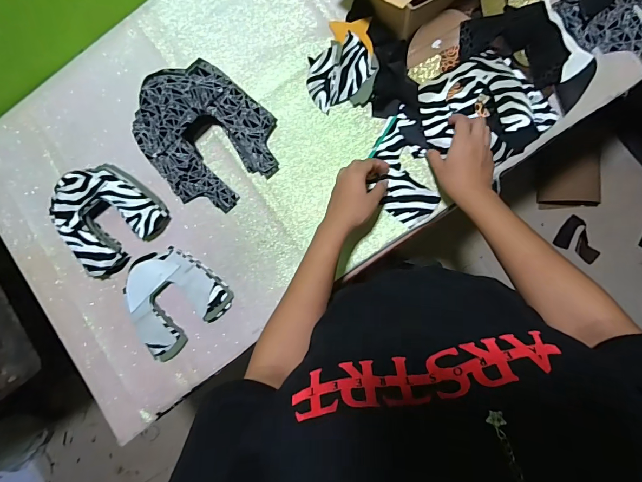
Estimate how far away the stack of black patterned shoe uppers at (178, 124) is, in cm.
58.7
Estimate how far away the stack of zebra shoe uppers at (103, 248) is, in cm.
61.7
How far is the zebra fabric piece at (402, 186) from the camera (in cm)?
58.1
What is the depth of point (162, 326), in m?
0.600
